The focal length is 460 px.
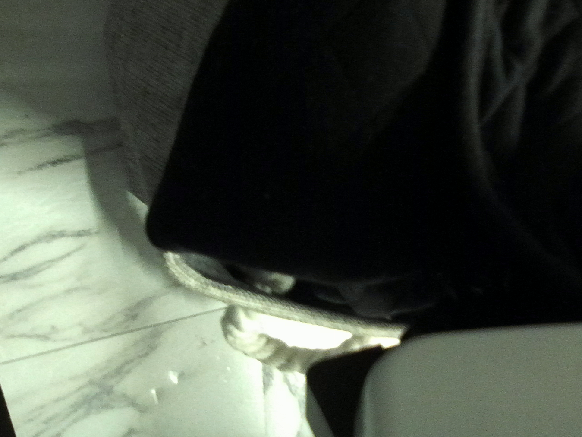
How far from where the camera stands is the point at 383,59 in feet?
0.362

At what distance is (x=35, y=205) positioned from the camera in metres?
0.245

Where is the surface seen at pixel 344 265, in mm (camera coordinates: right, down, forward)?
(14, 12, 117)

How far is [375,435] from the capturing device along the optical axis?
0.065 meters

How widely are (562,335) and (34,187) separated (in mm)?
247

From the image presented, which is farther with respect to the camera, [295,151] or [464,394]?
[295,151]

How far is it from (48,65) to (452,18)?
20.2 centimetres

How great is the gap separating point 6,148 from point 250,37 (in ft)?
0.572

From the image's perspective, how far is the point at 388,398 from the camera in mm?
67

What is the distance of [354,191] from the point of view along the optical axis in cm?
11.5

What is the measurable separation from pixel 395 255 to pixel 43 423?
26.4 centimetres

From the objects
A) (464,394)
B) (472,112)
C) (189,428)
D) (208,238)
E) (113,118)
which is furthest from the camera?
(189,428)

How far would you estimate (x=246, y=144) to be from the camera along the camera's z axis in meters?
0.121

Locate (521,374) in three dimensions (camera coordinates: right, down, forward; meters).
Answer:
(0.034, 0.023, 0.068)

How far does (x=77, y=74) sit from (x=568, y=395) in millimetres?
248

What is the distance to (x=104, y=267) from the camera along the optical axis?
26.8 cm

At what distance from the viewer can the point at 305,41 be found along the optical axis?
0.114 metres

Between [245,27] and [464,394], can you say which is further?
[245,27]

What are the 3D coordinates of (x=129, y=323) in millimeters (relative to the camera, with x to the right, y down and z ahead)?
(-98, 64, 284)

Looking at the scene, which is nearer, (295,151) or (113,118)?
(295,151)

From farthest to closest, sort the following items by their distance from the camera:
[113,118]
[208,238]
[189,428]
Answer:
[189,428]
[113,118]
[208,238]

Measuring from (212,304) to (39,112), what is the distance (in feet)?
0.484

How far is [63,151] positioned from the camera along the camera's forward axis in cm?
24.4
